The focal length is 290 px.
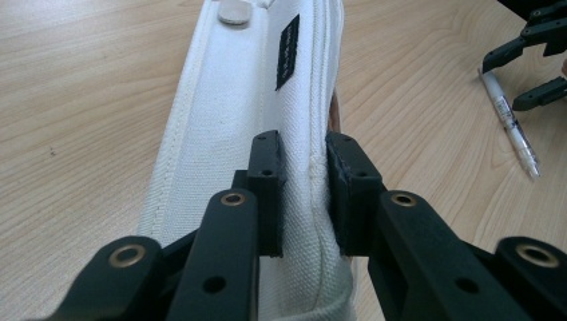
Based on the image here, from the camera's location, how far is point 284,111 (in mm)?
119

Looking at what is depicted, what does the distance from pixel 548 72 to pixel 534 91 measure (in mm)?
168

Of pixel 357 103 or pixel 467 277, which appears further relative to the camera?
pixel 357 103

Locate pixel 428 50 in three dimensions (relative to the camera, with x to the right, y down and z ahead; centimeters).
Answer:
(16.5, -12.6, 32.9)

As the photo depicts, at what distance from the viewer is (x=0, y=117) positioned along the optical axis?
0.529 ft

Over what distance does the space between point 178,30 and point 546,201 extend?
0.35 m

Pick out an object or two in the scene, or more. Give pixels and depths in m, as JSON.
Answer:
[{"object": "white canvas", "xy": [221, 121], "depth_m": 0.189}, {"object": "pen", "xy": [511, 123], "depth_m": 0.288}]

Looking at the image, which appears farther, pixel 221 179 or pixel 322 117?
pixel 221 179

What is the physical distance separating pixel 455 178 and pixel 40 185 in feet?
0.93

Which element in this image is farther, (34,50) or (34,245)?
(34,50)

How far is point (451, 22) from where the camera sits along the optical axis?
1.256ft

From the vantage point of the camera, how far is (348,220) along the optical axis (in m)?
0.08

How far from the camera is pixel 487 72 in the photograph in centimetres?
32.4

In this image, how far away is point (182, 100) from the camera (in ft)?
0.62

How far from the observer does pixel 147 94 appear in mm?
195

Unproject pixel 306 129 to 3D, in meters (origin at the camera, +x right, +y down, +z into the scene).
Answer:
(0.009, -0.012, 0.108)

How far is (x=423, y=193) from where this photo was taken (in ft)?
0.72

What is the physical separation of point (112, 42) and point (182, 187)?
0.13 meters
